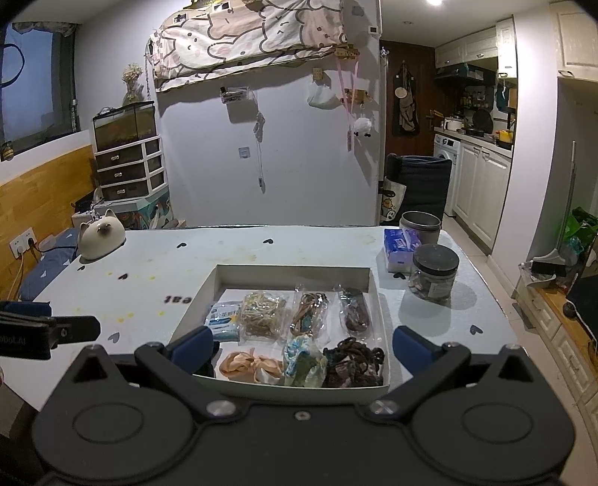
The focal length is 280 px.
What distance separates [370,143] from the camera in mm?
1251

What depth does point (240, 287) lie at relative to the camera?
0.581m

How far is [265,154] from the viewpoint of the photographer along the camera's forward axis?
1.326 metres

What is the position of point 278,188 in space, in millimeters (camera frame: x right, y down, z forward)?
(-138, -369, 1411)

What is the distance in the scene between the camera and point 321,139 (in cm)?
126.3

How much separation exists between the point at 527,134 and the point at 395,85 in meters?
2.035

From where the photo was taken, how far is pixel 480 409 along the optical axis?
0.157 ft

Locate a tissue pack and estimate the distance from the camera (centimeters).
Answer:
[402,243], 60.4 centimeters

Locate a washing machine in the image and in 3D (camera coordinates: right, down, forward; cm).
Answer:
(446, 148), at (153.8, -121.0, 256.9)

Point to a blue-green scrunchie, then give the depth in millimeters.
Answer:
(305, 362), 343 millimeters

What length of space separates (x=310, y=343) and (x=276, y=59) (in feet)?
4.053

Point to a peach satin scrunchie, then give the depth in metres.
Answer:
[250, 366], 0.377 metres

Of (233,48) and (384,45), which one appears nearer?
(233,48)

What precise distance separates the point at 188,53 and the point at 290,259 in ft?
3.941

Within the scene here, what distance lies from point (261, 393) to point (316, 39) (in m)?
1.331

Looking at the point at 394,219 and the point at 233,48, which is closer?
the point at 233,48

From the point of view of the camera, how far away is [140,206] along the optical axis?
3.895 ft

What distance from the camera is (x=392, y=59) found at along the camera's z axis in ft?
8.517

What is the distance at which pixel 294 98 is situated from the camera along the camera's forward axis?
1163 millimetres

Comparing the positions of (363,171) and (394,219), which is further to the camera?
(394,219)

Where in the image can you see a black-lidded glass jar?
(433, 272)

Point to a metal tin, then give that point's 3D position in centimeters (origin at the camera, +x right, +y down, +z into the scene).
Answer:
[420, 224], at (31.7, -9.8, 71.8)

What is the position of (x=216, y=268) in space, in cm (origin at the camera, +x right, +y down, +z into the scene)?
(-18.8, 1.8, 57.0)
